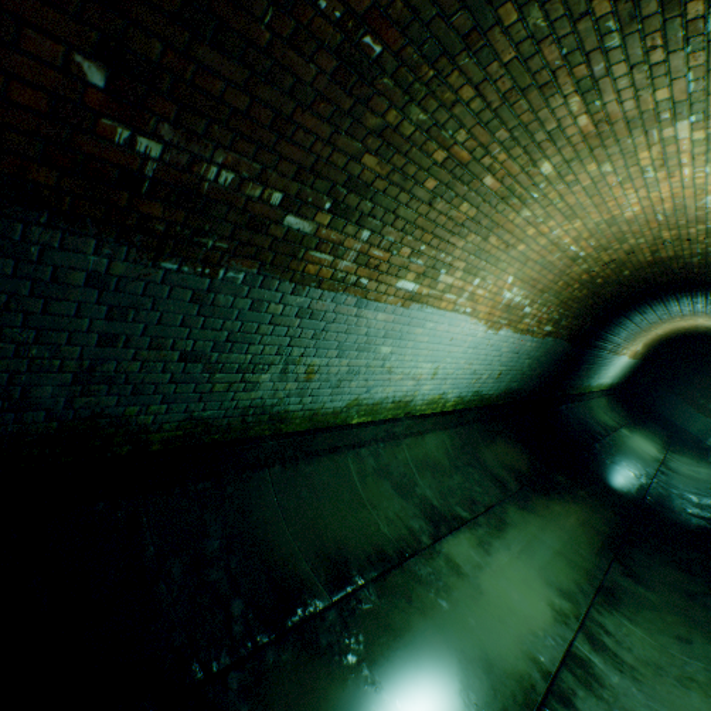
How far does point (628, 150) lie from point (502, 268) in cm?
172

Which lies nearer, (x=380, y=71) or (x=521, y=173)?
(x=380, y=71)

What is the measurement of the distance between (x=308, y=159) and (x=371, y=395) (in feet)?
10.2

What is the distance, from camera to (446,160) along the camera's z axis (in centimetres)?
340

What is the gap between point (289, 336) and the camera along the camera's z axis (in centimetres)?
368

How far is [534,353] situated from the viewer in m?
8.89

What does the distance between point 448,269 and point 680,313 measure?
12.9 meters

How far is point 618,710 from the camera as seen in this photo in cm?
425

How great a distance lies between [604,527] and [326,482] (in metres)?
6.37

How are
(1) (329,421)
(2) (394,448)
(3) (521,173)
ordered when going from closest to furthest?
(3) (521,173), (1) (329,421), (2) (394,448)

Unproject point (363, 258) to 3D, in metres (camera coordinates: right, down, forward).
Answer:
(0.05, -0.77, 3.69)

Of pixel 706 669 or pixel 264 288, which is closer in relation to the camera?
pixel 264 288

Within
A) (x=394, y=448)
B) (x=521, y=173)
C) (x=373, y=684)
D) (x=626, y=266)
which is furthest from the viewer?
(x=626, y=266)

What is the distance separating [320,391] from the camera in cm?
451

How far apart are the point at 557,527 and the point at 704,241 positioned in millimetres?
4741

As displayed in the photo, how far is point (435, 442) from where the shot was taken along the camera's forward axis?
6.95 meters

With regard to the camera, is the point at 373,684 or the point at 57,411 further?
the point at 373,684

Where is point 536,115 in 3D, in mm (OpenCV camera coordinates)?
(1240, -1653, 3278)

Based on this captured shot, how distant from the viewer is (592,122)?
3.50 metres

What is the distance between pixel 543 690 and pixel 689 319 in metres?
15.4

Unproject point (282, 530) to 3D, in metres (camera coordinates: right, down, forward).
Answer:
(-0.67, 1.60, 4.03)

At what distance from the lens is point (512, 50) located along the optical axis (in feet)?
8.73

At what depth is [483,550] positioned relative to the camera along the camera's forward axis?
5797mm
